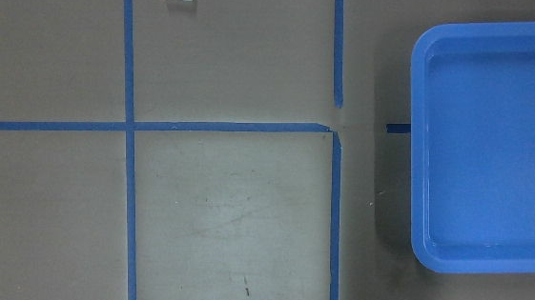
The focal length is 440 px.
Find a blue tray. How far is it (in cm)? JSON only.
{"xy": [511, 97], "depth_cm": 49.3}
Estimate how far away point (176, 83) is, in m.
0.51
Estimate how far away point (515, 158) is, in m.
0.50
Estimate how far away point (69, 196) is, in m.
0.52
